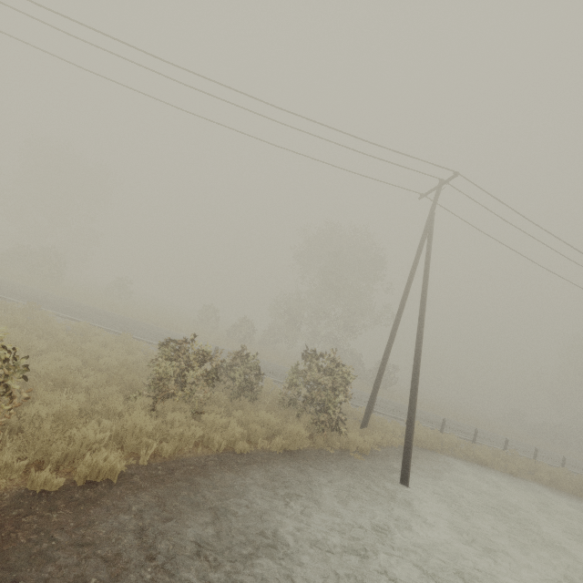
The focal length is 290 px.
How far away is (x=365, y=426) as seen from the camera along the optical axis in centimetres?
1297

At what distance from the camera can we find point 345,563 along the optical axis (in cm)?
515

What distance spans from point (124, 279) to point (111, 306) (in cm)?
1417

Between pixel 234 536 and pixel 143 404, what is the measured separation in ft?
13.6

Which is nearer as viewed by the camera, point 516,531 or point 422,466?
point 516,531

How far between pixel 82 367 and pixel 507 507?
1535cm

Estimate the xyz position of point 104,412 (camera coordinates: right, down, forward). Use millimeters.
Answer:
(-4320, 2785, 6727)

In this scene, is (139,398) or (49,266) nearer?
(139,398)

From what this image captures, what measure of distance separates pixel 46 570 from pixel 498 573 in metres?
8.63

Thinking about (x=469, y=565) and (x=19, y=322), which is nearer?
(x=469, y=565)

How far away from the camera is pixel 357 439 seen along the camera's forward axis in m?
10.7

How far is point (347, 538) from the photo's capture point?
19.1ft

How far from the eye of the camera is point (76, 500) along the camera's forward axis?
440cm

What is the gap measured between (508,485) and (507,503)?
3.25m

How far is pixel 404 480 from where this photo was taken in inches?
365

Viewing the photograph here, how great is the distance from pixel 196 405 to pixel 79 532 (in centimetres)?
471

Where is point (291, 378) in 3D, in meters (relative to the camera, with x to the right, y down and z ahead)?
(-0.02, 3.31, 11.09)

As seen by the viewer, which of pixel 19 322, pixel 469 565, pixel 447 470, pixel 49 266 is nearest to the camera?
pixel 469 565

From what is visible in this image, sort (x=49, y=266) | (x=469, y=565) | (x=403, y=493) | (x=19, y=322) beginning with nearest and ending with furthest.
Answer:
(x=469, y=565), (x=403, y=493), (x=19, y=322), (x=49, y=266)

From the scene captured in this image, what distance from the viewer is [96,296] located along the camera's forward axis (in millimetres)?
27531

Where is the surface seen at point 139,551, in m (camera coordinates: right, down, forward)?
(-2.07, 3.55, 3.97)

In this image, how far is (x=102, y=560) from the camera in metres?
3.68

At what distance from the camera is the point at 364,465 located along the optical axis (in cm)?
986
